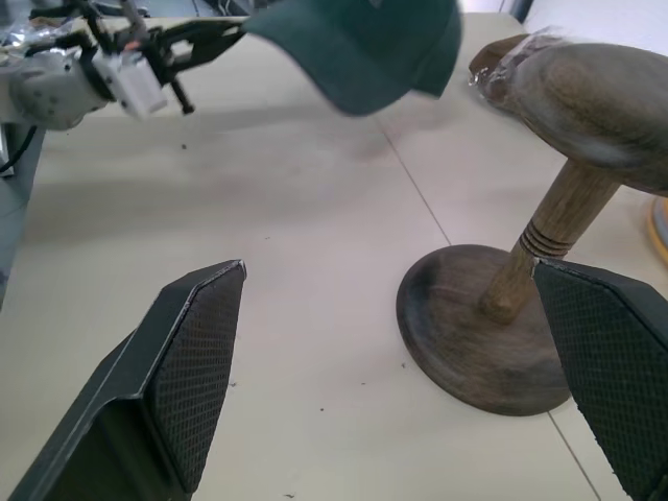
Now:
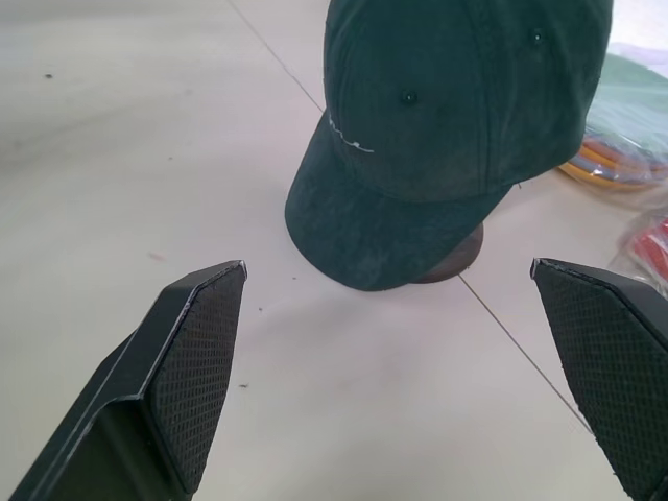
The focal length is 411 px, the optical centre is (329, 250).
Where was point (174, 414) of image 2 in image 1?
on the gripper
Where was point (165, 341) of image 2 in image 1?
on the gripper
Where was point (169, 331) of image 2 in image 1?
on the gripper
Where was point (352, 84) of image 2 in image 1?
moved
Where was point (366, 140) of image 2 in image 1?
moved
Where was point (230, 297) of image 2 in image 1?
on the gripper
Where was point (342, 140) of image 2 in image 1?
moved
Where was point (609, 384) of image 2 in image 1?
on the gripper
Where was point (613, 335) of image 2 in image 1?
on the gripper
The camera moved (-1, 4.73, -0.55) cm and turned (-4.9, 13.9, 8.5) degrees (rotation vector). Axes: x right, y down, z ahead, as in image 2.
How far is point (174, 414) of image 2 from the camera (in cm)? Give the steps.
Match in image 1: it moves with the camera, so can't triangulate
Estimated depth ≈ 6.3 cm
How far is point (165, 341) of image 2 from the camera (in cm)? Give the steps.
Match in image 1: it moves with the camera, so can't triangulate
Estimated depth ≈ 6.4 cm
